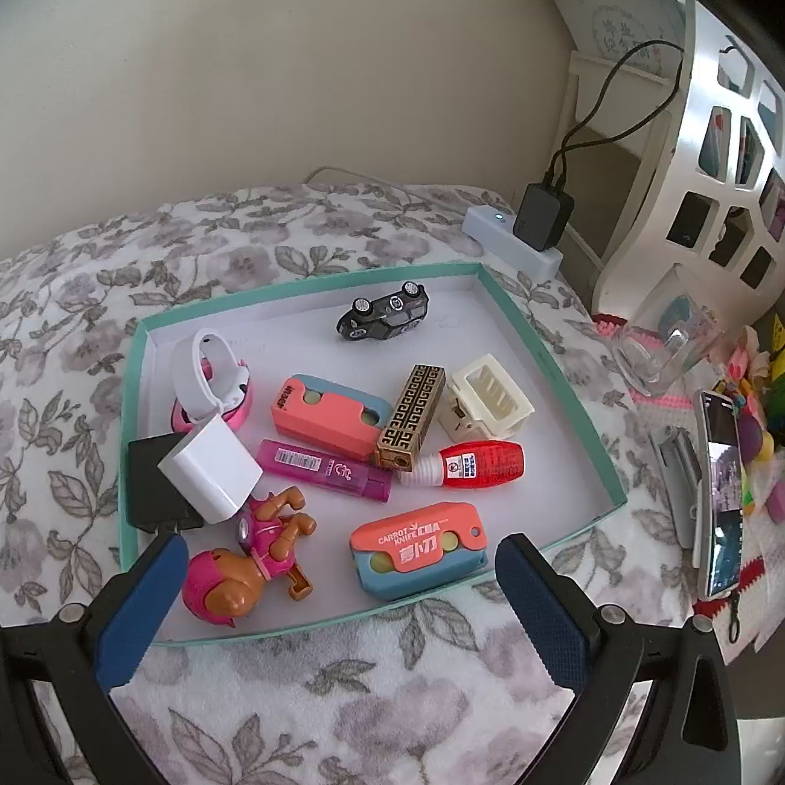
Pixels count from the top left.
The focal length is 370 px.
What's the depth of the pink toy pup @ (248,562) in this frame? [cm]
Approximately 16.8 centimetres.
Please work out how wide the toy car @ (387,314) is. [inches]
I'd put it at 1.2 inches.
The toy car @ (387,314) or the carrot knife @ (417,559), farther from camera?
The farther one is the toy car.
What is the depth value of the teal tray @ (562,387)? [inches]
Looks like 9.0 inches.
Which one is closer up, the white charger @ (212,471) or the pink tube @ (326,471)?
It looks like the white charger is nearer.
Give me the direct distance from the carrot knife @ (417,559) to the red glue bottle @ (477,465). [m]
Just about 0.065 metres.
